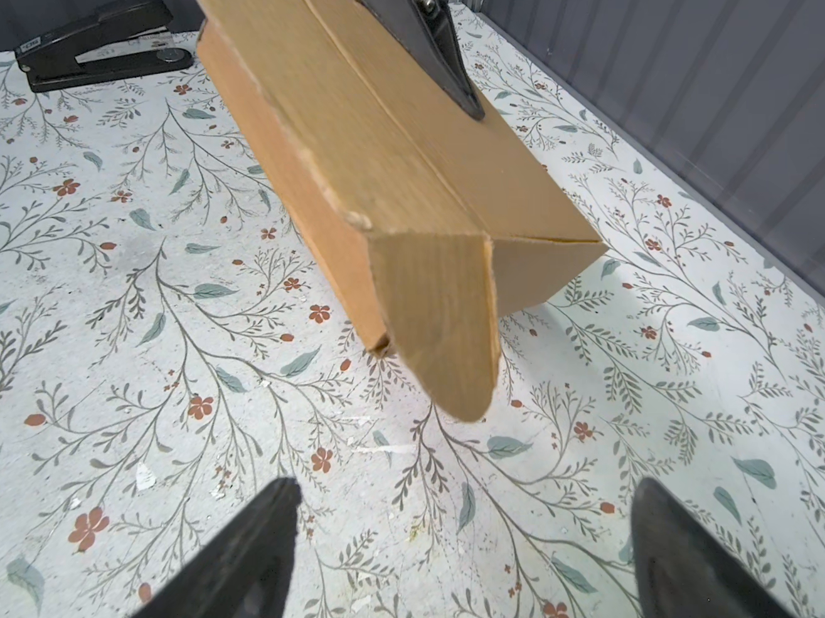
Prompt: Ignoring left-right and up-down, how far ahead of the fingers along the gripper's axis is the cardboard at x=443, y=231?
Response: 2.9cm

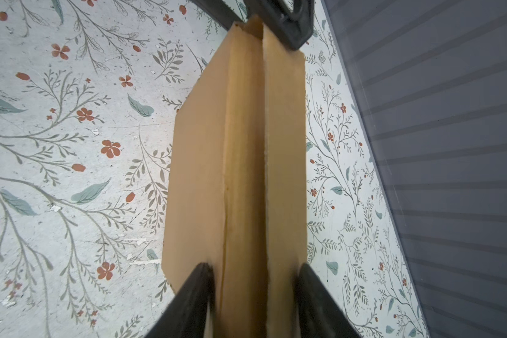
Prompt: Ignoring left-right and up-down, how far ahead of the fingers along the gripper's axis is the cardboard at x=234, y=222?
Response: 1.0cm

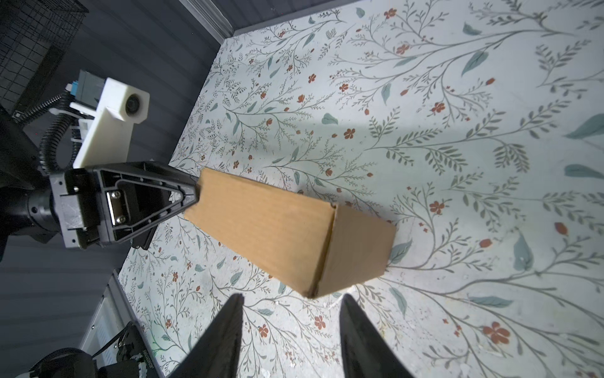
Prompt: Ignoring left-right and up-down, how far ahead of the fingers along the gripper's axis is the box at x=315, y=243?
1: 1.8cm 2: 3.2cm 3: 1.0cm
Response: 2

